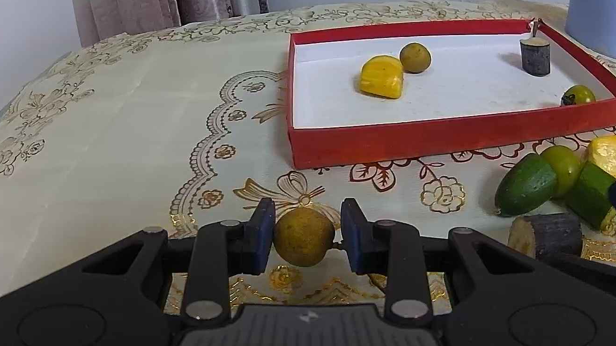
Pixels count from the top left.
Which half of the photo could you skip when looking for the part of the red tray at 475,99, right or left?
[A] right [B] left
Answer: B
If a radar at the camera scanned the scene, which of the small round brown fruit at 304,232 or the yellow chunk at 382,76 would give the longer echo delay?
[A] the yellow chunk [B] the small round brown fruit
Answer: A
